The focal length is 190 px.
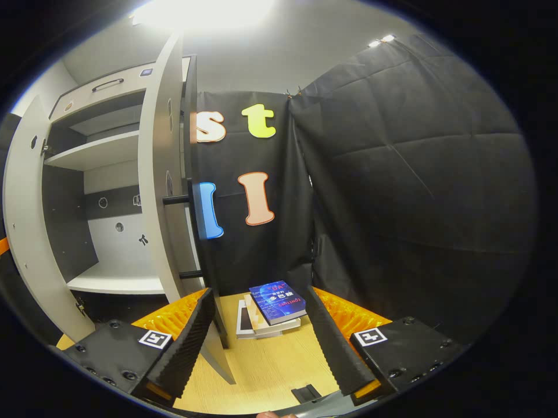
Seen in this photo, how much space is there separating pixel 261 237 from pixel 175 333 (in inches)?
34.84

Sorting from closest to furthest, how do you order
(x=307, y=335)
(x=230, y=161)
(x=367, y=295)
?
1. (x=307, y=335)
2. (x=367, y=295)
3. (x=230, y=161)

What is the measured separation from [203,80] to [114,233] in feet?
3.48

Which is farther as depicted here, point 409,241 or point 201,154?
point 201,154

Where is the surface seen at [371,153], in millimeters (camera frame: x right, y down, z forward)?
(351, -235, 618)

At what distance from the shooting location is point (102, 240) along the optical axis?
436 millimetres

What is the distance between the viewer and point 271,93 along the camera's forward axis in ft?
3.21

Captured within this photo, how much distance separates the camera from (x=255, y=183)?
92.6 cm

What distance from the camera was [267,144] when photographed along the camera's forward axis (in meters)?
0.96

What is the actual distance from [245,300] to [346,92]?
3.593 ft

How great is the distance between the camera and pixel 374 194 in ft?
2.11

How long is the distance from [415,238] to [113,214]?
103.3 centimetres

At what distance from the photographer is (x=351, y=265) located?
0.79m

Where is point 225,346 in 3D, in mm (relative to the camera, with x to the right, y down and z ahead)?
(-169, 547, 468)

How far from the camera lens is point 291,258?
1.01 metres

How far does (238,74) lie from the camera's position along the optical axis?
2.945 feet

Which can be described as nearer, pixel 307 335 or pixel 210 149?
pixel 307 335

